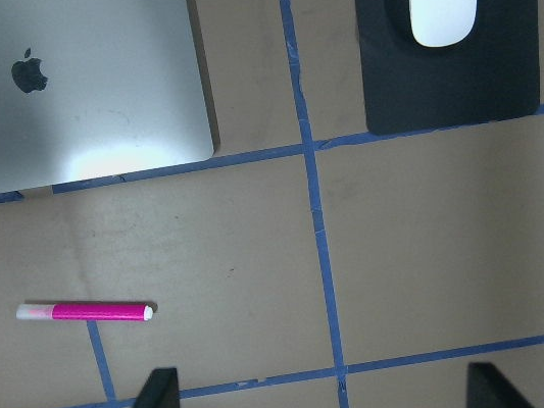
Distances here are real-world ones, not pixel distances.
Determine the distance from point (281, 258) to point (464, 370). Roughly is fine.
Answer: 23cm.
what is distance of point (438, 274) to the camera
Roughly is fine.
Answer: 48cm.
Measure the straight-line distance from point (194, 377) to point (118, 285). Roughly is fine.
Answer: 13cm.
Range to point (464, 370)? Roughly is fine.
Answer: 50cm.
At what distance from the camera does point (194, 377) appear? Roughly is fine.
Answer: 51cm.
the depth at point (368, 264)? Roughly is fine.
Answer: 48cm.
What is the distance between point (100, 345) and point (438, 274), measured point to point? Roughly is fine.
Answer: 36cm.
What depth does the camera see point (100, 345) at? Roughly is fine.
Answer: 50cm.
